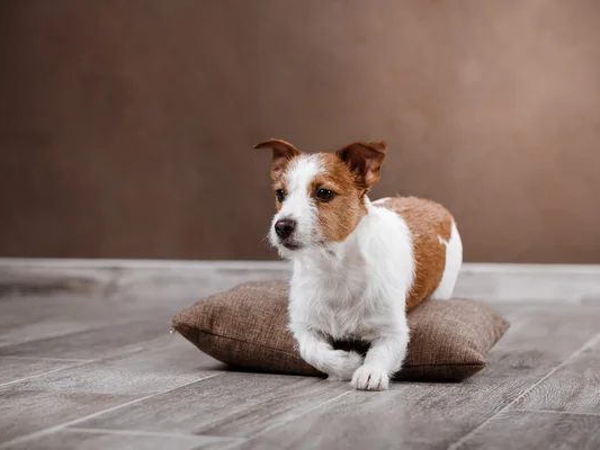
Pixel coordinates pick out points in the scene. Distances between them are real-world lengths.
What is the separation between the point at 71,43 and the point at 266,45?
3.15 feet

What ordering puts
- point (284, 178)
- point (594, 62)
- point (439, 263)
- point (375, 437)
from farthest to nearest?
1. point (594, 62)
2. point (439, 263)
3. point (284, 178)
4. point (375, 437)

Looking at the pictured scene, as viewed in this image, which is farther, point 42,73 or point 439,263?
point 42,73

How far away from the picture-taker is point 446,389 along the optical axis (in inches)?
88.8

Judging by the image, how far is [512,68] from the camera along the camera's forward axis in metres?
4.03

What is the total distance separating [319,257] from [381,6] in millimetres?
2072

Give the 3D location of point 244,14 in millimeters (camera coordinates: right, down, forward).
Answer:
(-249, -954, 4255)

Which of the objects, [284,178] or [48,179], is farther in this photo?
[48,179]

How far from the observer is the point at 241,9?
14.0 ft

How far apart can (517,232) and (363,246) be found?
186 centimetres

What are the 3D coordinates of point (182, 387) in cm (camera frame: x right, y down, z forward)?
(-29, 40, 229)

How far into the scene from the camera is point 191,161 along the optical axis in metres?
4.35

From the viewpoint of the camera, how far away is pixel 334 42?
4.17 m

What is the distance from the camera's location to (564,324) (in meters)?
3.44

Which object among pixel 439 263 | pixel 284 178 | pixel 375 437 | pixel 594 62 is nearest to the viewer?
pixel 375 437

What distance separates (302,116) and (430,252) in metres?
1.70

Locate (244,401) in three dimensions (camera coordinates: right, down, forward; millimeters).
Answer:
(-124, 396, 2116)

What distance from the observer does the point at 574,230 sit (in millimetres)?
4015

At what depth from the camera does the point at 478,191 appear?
407cm

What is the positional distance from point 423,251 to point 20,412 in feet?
3.83

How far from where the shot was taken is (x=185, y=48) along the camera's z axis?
4.33 meters

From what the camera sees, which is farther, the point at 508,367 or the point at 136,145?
the point at 136,145

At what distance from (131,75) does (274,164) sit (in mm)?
2123
